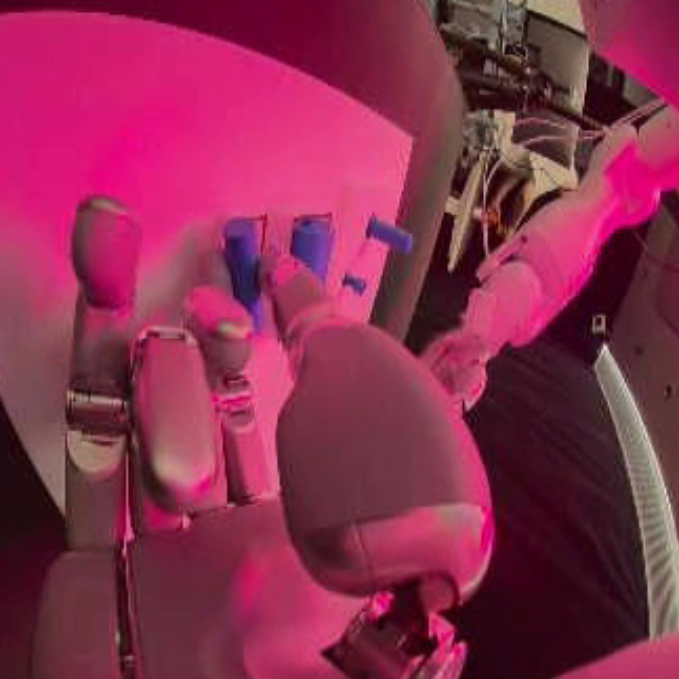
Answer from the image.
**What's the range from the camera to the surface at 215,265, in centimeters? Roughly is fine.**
13

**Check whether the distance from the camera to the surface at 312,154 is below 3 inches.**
No

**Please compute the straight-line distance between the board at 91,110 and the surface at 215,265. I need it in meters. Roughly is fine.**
0.08

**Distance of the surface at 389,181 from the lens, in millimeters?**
293

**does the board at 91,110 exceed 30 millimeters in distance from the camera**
Yes

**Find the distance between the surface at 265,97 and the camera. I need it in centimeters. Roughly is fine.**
12

